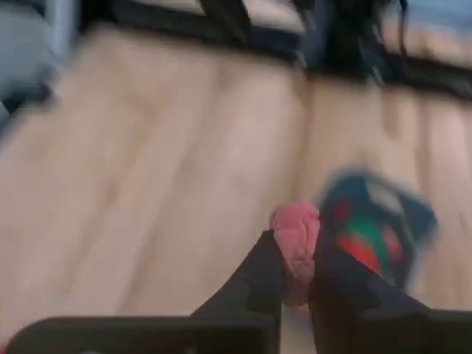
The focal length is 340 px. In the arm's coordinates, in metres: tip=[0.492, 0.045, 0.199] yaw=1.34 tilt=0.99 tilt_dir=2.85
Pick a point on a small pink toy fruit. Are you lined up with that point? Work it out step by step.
Small pink toy fruit: pixel (295, 236)
Going straight down, the gripper lands at: (295, 241)
Error right in the image ≈ -0.002 m
Error up in the image ≈ -0.005 m
Image right, in the arm's axes = (cos(yaw), sin(yaw)) = (cos(1.34), sin(1.34)) = (0.229, 0.973)
Image up, in the arm's axes = (-sin(yaw), cos(yaw)) = (-0.973, 0.229)
Move = error right * image right + error up * image up = -0.002 * (0.229, 0.973) + (-0.005) * (-0.973, 0.229) = (0.004, -0.003) m
New position = tip + move = (0.492, 0.045) + (0.004, -0.003) = (0.496, 0.042) m
Length of the move = sqrt(0.004^2 + (-0.003)^2) = 0.005 m
Lined up (within 0.02 m)? 0.005 < 0.02, so yes
